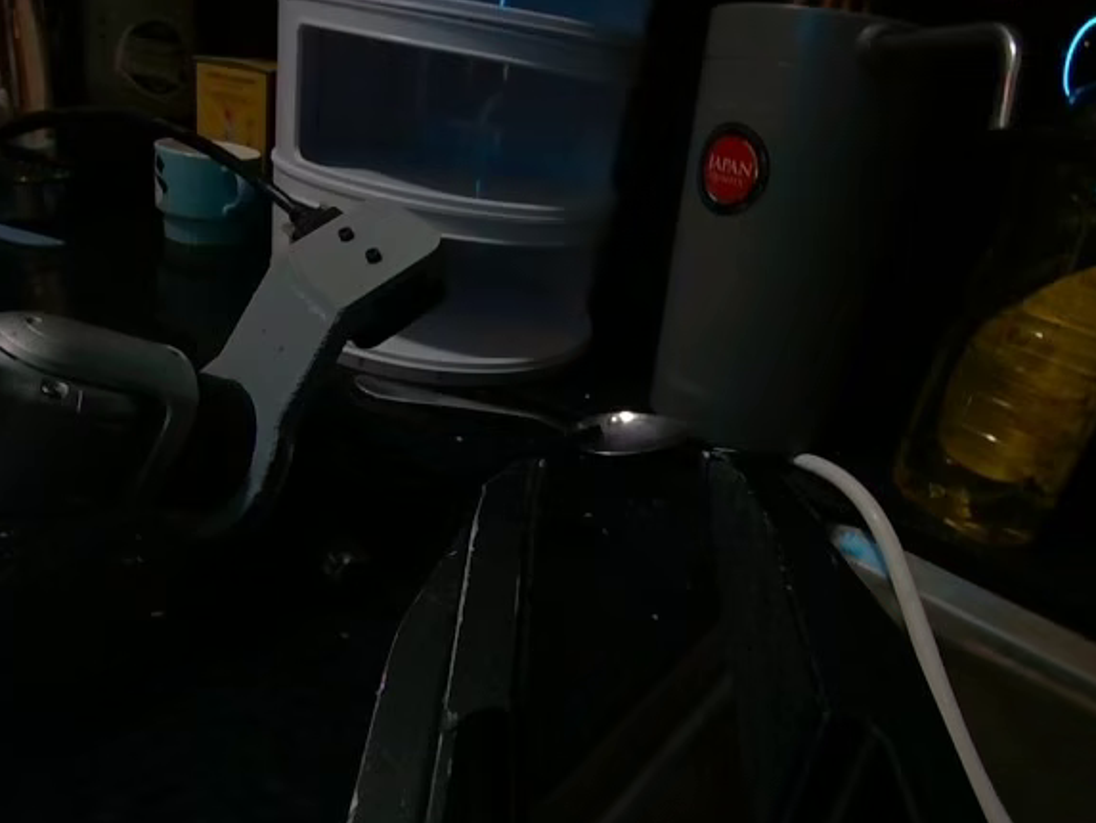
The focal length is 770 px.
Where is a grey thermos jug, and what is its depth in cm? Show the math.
Location: (804, 125)
Edge pixels: (801, 448), (867, 17)
Apparent size = √((867 − 801)² + (448 − 17)²) = 436 px
Physical size ≈ 22.6 cm
Depth = focal length × physical size ÷ apparent size = 770 × 22.6 ÷ 436 = 39.9 cm
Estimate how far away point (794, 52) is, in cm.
36.7
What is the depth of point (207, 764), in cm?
21.0
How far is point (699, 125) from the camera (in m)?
0.41
